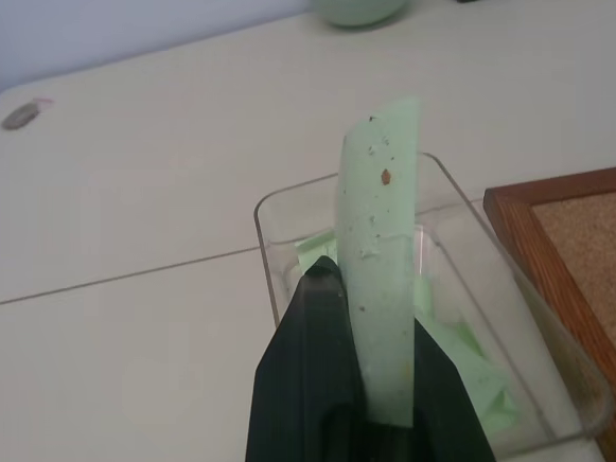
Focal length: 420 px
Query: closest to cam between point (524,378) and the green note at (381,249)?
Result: The green note at (381,249).
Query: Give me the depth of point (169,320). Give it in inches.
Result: About 10.3 in.
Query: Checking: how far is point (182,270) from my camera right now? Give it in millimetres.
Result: About 289 mm.
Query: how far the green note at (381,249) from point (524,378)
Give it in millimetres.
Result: About 161 mm.
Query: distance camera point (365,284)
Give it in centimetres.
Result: About 6.8 cm.
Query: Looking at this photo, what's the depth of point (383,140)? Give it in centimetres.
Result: About 7.5 cm.
